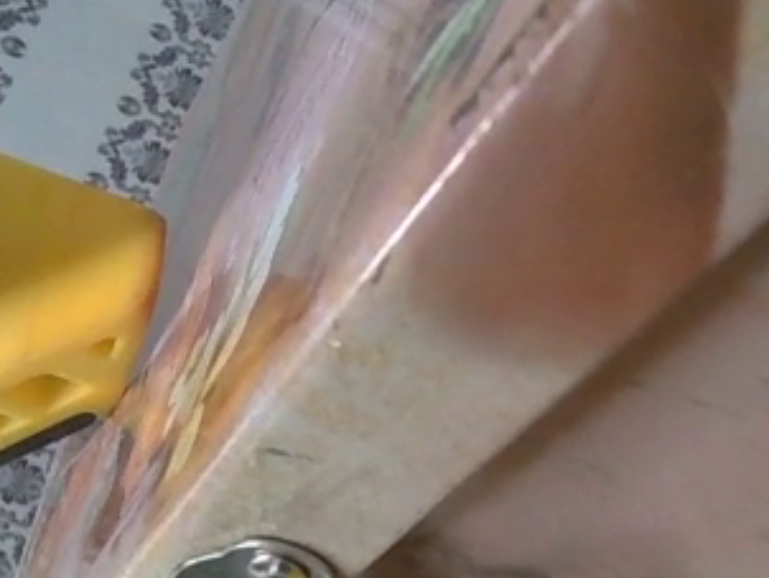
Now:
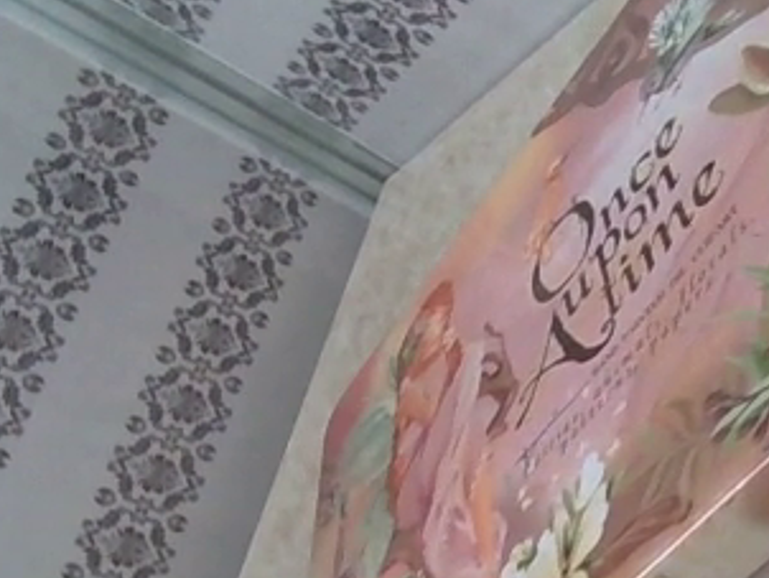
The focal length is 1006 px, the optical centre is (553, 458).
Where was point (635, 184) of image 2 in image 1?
out of view
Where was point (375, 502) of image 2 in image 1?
hidden
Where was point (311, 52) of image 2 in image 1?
out of view
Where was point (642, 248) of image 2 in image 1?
out of view
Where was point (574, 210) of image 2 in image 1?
out of view
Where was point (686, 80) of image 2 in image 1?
out of view
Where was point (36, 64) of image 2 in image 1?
out of view
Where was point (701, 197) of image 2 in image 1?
out of view
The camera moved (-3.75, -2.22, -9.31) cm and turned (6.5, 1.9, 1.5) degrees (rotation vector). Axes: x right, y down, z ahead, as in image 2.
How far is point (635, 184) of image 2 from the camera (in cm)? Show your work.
Same point in image 1: out of view, so can't triangulate
Estimated depth: about 22.8 cm
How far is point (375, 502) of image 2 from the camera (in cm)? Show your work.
Same point in image 1: hidden, so can't triangulate
Estimated depth: about 28.5 cm
